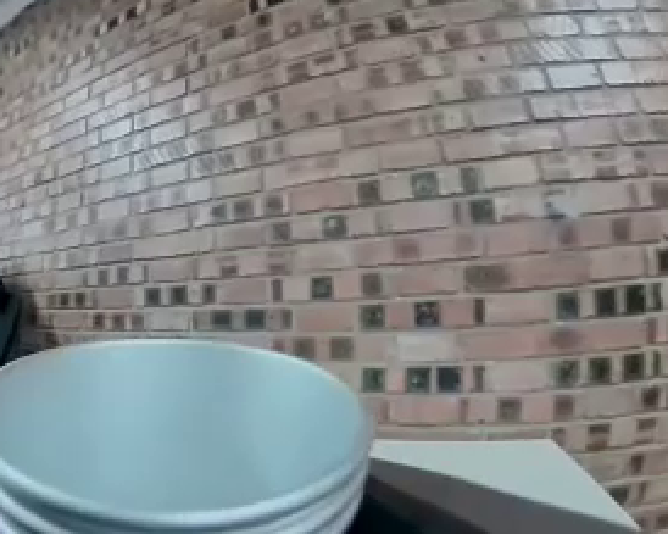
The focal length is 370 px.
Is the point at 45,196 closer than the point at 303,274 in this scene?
No

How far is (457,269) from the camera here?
67.5 cm

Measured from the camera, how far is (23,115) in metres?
0.879

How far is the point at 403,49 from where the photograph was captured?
712 mm

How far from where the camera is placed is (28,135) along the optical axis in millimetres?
870

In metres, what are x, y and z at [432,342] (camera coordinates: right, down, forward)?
(0.174, 0.128, 0.671)

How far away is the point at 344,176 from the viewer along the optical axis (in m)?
0.715

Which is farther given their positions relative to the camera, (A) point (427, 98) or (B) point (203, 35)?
(B) point (203, 35)

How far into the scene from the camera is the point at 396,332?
0.681 meters

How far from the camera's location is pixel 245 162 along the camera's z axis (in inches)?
29.46

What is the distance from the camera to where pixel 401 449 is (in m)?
0.611

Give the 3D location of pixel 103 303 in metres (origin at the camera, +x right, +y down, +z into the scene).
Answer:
(-0.553, 0.093, 0.778)

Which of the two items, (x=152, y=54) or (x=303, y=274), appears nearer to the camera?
(x=303, y=274)

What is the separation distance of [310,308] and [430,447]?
319 millimetres

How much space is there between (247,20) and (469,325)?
79.0cm

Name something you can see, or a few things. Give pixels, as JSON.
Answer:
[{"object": "nested paper cups", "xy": [164, 501]}]

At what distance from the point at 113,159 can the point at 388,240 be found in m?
0.691

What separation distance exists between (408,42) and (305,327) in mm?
592
